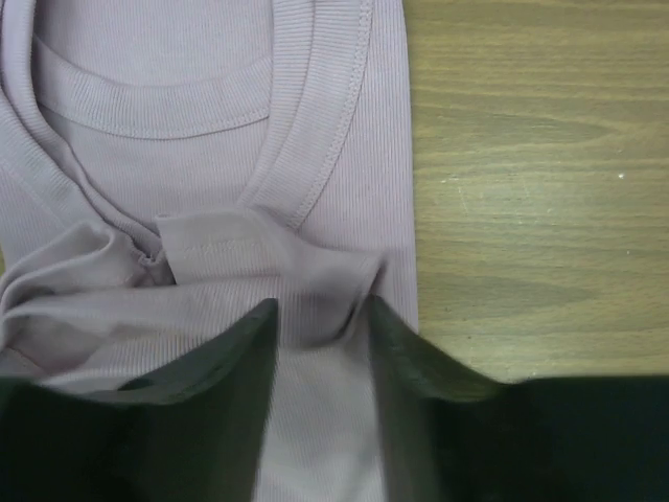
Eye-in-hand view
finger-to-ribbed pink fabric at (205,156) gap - 10 cm
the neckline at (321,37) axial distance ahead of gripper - 11 cm
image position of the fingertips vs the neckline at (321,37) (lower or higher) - lower
